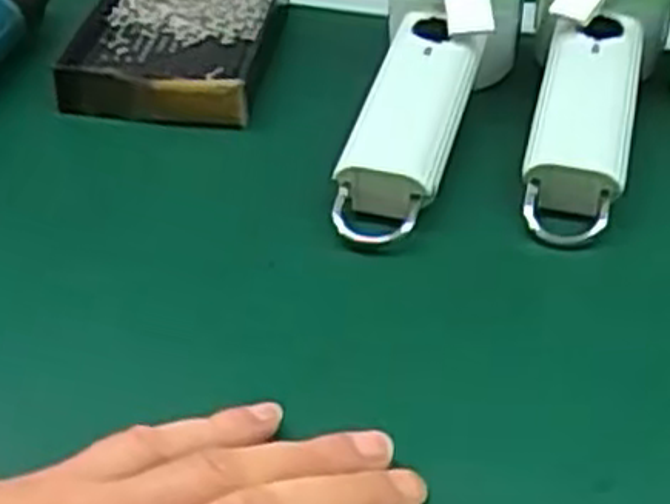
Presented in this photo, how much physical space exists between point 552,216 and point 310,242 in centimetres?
10.0

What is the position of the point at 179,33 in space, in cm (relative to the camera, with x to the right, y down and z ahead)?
(-7.9, -11.2, 53.7)

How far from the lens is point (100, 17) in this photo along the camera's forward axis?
21.47 inches

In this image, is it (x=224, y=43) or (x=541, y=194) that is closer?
(x=541, y=194)

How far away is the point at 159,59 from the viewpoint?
520 millimetres

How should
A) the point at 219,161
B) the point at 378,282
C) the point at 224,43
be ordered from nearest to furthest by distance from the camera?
the point at 378,282, the point at 219,161, the point at 224,43

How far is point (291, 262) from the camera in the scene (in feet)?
1.41

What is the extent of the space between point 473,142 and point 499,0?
71 mm

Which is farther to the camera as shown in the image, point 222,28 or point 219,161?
point 222,28

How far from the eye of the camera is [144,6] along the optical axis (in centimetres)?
55.6

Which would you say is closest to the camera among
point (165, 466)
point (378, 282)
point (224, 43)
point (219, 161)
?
point (165, 466)

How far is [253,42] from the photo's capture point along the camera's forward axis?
538 mm

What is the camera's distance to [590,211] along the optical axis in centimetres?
42.6

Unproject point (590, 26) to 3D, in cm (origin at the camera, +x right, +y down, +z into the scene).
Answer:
(11.7, -10.3, 47.6)

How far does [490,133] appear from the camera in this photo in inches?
19.04

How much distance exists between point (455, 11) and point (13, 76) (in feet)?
0.67

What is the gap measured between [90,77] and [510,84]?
19.8cm

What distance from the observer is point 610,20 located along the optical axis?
1.570ft

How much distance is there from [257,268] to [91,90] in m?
0.12

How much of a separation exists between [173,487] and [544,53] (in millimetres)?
313

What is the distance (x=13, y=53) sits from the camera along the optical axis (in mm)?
499

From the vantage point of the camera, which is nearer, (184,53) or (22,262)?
(22,262)

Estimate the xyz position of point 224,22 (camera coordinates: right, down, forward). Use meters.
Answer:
(-0.057, -0.118, 0.542)
